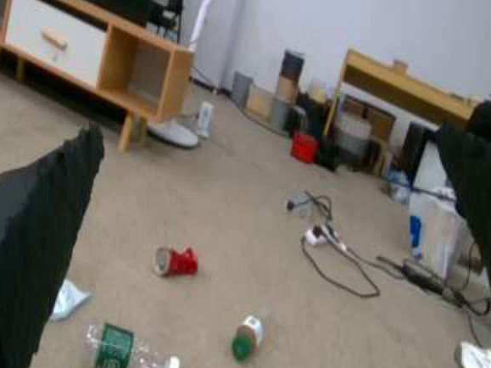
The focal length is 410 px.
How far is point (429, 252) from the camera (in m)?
2.035
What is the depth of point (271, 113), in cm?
399.8
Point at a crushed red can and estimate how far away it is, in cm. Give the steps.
Position in the image: (175, 259)
Endpoints: (157, 262), (198, 262)
Span in pixels = 198 - 157 = 41 px
True span ≈ 11.0 cm
Depth = focal length · true span / span in pixels = 410 · 11.0 / 41 = 110.0 cm
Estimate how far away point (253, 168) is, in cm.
239.7
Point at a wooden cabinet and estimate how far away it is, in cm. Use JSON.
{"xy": [86, 47], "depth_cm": 174.3}
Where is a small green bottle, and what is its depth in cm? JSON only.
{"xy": [247, 339], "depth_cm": 90.2}
